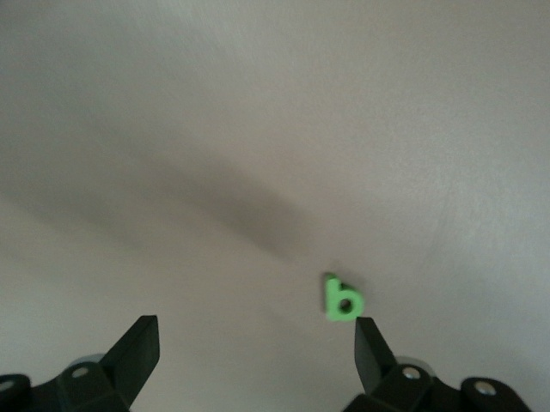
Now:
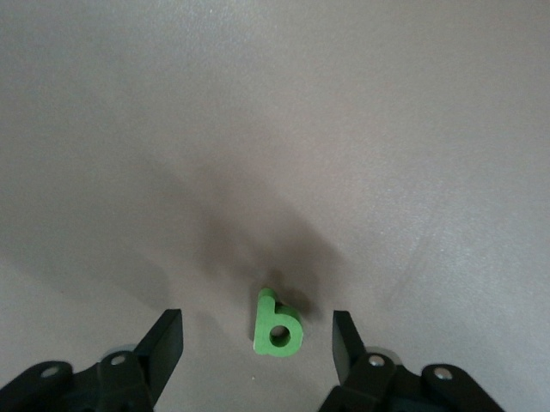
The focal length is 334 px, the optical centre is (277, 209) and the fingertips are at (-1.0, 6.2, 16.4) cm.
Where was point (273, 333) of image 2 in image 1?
[340, 305]
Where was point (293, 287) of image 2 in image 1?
[350, 269]
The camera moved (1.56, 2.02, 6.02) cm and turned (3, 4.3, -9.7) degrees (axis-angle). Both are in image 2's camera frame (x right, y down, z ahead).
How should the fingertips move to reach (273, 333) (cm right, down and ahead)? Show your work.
Same point in image 1: (340, 305)
Lens distortion: small
Without the rotation = (340, 305) rotated by (-3, -4.3, 9.7) degrees = (297, 330)
Disparity in x = 297 - 273 = 24 px
Pixels from centre = 297 - 277 = 20 px
Depth = (focal length * move right - pixels from centre * move ahead) / disparity = (334 * 1.56 - 20 * 6.02) / 24 = (521.04 - 120.4) / 24 = 400.64 / 24 = 16.7 cm
Right of the camera = (x - centre x) * depth / focal length = (273 - 277) * 16.7 / 334 = -0.2 cm
Down from the camera = (y - centre y) * depth / focal length = (333 - 209) * 16.7 / 334 = 6.2 cm
Offset = (right, down, depth) - fingertips = (-0.2, 6.2, 16.7) - (-1.0, 6.2, 16.4) = (0.8, 0.0, 0.3) cm
Between the fingers? yes
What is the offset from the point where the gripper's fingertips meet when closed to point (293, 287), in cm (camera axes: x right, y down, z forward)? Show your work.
Same point in image 1: (350, 269)
Lens distortion: small
Without the rotation = (350, 269) rotated by (-3, -4.3, 9.7) degrees = (312, 296)
Disparity in x = 312 - 293 = 19 px
Pixels from centre = 312 - 277 = 35 px
Depth = (focal length * move right - pixels from centre * move ahead) / disparity = (334 * 1.56 - 35 * 6.02) / 19 = (521.04 - 210.7) / 19 = 310.34 / 19 = 16.3 cm
Right of the camera = (x - centre x) * depth / focal length = (293 - 277) * 16.3 / 334 = 0.8 cm
Down from the camera = (y - centre y) * depth / focal length = (287 - 209) * 16.3 / 334 = 3.8 cm
Offset = (right, down, depth) - fingertips = (0.8, 3.8, 16.3) - (-1.0, 6.2, 16.4) = (1.8, -2.4, -0.1) cm
Between the fingers? no
